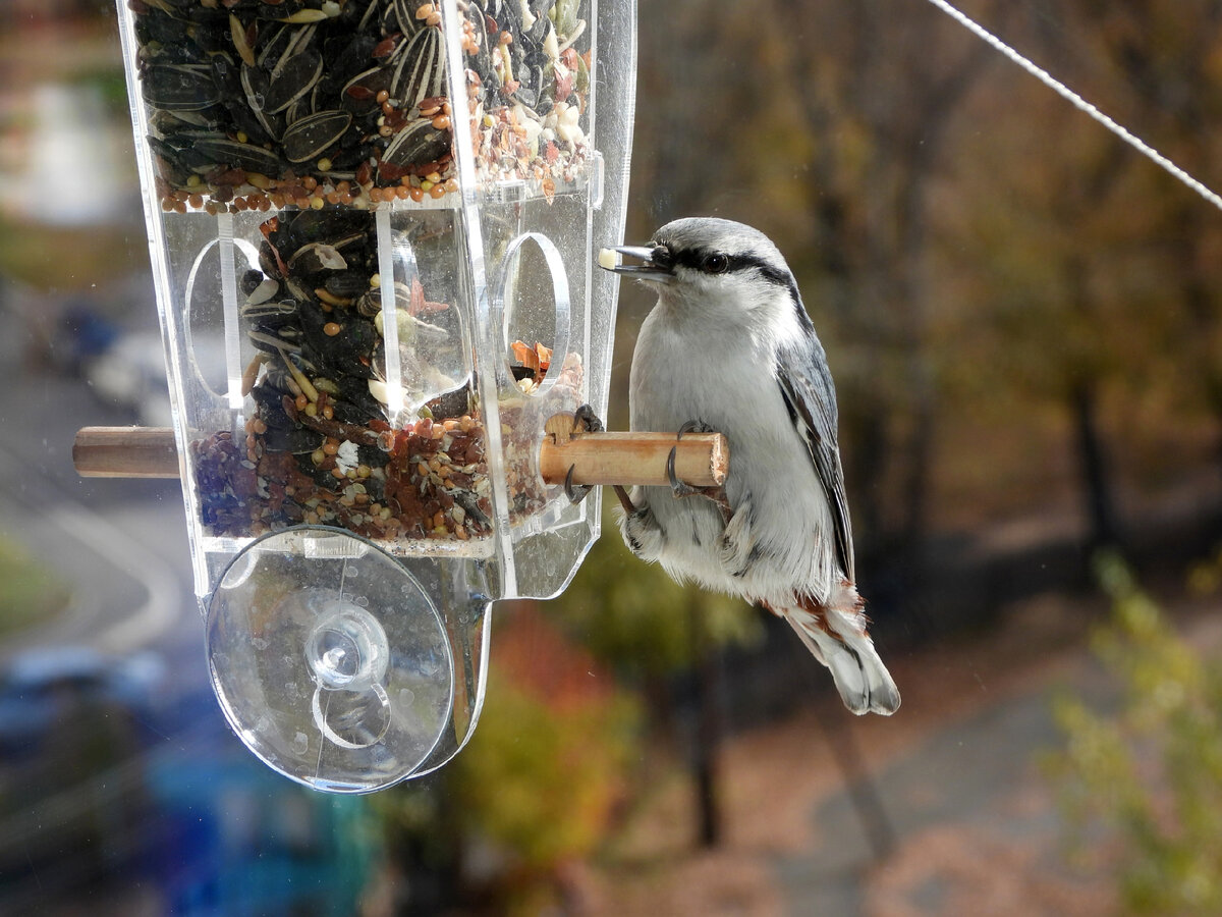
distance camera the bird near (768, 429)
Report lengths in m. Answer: 0.421 meters.
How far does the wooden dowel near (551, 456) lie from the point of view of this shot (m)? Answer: 0.392 meters.
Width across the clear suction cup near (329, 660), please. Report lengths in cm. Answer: 6.0 centimeters.
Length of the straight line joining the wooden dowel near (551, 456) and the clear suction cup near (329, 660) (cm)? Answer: 6.9 centimeters.
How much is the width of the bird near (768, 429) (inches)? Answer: 2.3 inches.
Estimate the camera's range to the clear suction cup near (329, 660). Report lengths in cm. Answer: 37.0 centimeters.
